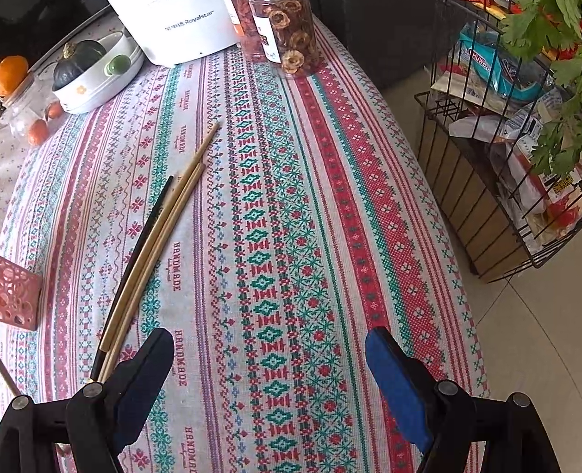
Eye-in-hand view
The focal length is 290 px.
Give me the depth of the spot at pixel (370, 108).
24.1 centimetres.

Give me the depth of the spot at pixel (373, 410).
13.8 centimetres.

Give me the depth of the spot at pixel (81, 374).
17.9 centimetres.

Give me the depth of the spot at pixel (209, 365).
17.0 centimetres.

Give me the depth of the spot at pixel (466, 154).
32.4 centimetres.

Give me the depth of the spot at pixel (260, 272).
19.3 centimetres.

